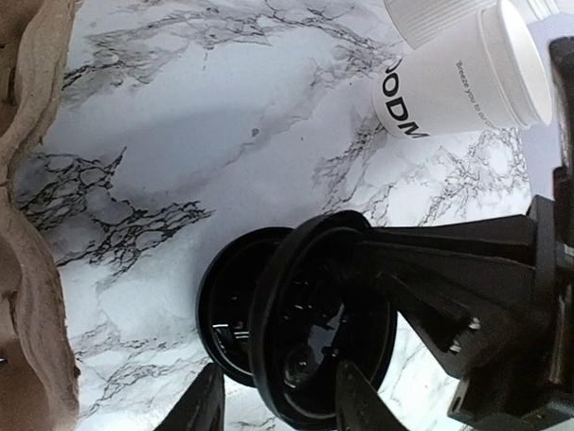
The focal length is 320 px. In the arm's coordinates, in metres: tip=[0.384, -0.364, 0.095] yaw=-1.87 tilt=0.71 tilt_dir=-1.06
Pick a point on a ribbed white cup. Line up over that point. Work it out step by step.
Ribbed white cup: pixel (425, 5)
Where the gripper would land: (268, 368)
Offset right in the picture ≈ 0.187 m
Offset up in the picture ≈ 0.251 m
Picture right, in the arm's axes = (cos(yaw), sin(yaw)) = (cos(-1.87), sin(-1.87)) = (-0.295, -0.956)
Picture up, in the arm's axes = (-sin(yaw), cos(yaw)) = (0.956, -0.295)
Move = offset right × picture right + offset up × picture up = 0.187 × (-0.295, -0.956) + 0.251 × (0.956, -0.295) = (0.185, -0.253) m
Goal = tip + move = (0.384, -0.364) + (0.185, -0.253) = (0.569, -0.617) m
Length of the move = √(0.185² + (-0.253)²) = 0.313 m
Lined up before the move (within 0.02 m)? 0.313 ≥ 0.02, so no
